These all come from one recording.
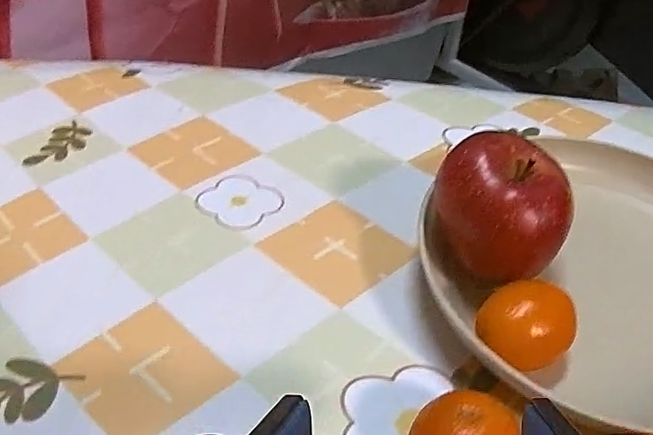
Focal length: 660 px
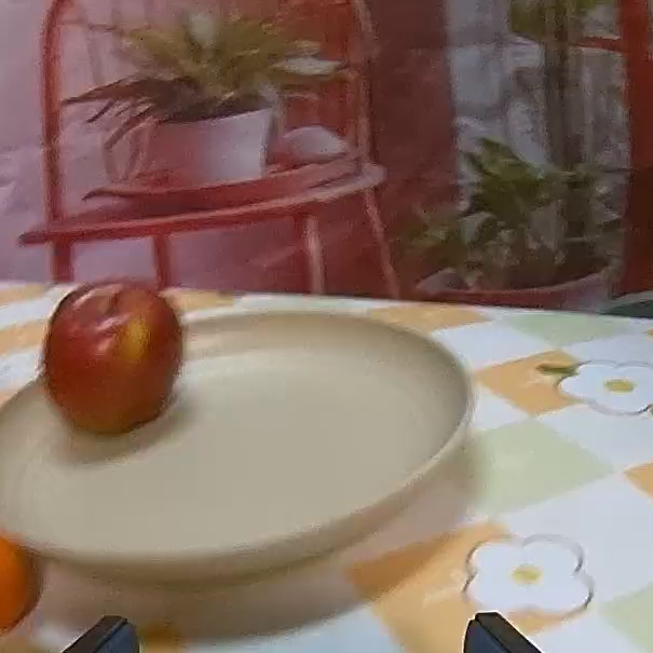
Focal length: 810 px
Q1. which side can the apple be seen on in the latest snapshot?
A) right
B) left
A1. B)

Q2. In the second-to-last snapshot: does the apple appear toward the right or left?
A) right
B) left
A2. A)

